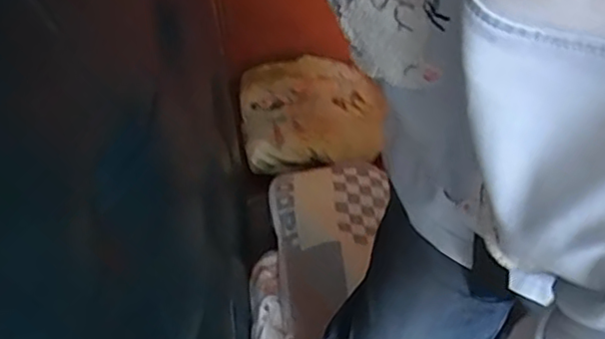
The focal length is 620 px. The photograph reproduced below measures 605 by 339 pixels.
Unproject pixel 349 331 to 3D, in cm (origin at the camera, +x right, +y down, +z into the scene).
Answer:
(4.9, 16.8, 64.8)

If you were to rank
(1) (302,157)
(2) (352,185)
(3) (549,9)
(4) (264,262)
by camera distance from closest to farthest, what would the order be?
1. (3) (549,9)
2. (4) (264,262)
3. (2) (352,185)
4. (1) (302,157)

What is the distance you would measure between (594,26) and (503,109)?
0.141 ft

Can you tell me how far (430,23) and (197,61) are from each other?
0.421 m

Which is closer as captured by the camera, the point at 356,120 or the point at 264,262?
the point at 264,262

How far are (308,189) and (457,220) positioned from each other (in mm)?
521

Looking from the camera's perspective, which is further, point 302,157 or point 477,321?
point 302,157

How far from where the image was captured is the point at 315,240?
0.981m

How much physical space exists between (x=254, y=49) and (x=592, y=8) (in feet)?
4.765

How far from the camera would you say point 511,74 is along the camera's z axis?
0.749 ft

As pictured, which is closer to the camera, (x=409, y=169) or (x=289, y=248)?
(x=409, y=169)

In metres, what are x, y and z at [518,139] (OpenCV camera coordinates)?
(0.082, -0.012, 0.238)

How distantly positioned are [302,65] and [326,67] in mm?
62

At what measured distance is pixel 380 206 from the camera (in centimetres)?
105.6

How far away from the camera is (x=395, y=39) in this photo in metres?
0.299

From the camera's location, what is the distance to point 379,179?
1114 mm

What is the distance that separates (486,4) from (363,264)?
790 millimetres

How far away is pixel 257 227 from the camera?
3.682 ft

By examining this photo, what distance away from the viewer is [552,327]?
321mm

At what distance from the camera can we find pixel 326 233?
975mm

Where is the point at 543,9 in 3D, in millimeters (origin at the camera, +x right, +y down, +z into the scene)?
(80, -53, 207)

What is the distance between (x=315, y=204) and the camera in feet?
3.374

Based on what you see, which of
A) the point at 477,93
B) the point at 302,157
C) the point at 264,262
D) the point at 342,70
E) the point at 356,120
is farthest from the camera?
the point at 342,70
